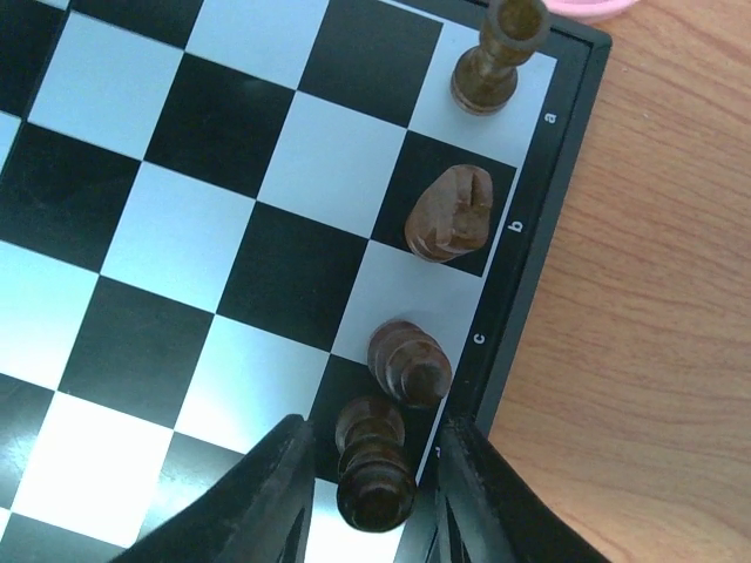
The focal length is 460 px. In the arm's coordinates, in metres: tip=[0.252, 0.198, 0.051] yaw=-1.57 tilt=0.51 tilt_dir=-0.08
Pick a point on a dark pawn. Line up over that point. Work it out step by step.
Dark pawn: at (377, 492)
Going straight down, the gripper lands at: (381, 443)
Error right in the image: about -0.001 m
Error up in the image: about -0.001 m
Image right, in the arm's axes = (cos(yaw), sin(yaw)) = (cos(-1.57), sin(-1.57)) = (0.001, -1.000)
Image up, in the arm's axes = (-sin(yaw), cos(yaw)) = (1.000, 0.001)
Move = error right * image right + error up * image up = -0.001 * (0.001, -1.000) + (-0.001) * (1.000, 0.001) = (-0.001, 0.001) m
Target = tip + move = (0.252, 0.198) + (-0.001, 0.001) = (0.251, 0.199) m
Length of the move = sqrt((-0.001)^2 + 0.001^2) = 0.001 m
Already lined up (within 0.02 m)? 0.001 < 0.02, so yes
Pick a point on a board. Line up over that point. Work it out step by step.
Board: at (217, 163)
Going straight down, the gripper lands at: (381, 443)
Error right in the image: about -0.043 m
Error up in the image: about 0.066 m
Image right, in the arm's axes = (cos(yaw), sin(yaw)) = (cos(-1.57), sin(-1.57)) = (0.001, -1.000)
Image up, in the arm's axes = (-sin(yaw), cos(yaw)) = (1.000, 0.001)
Move = error right * image right + error up * image up = -0.043 * (0.001, -1.000) + 0.066 * (1.000, 0.001) = (0.066, 0.043) m
Target = tip + move = (0.252, 0.198) + (0.066, 0.043) = (0.318, 0.241) m
Length of the move = sqrt(0.066^2 + 0.043^2) = 0.079 m
Already lined up (within 0.02 m)? 0.079 >= 0.02, so no
